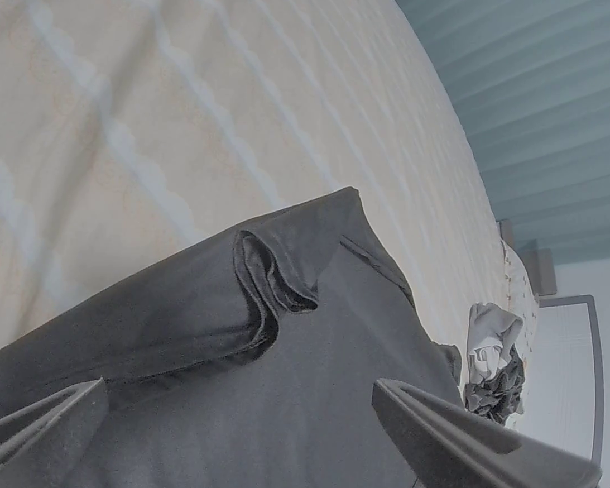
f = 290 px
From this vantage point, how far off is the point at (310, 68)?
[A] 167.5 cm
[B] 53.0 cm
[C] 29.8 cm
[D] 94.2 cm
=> C
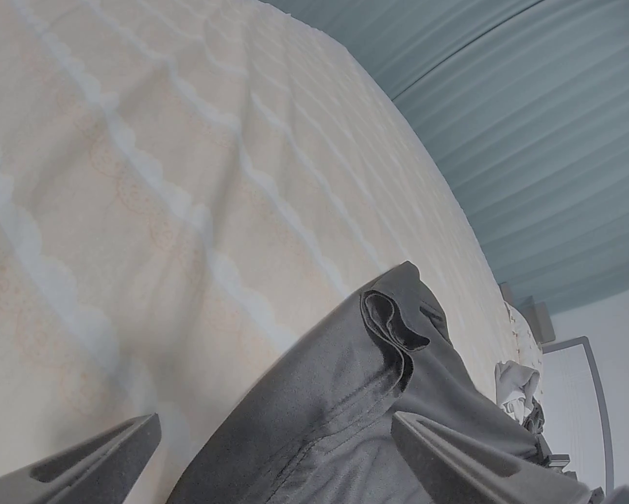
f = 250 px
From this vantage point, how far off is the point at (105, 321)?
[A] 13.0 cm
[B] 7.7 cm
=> B
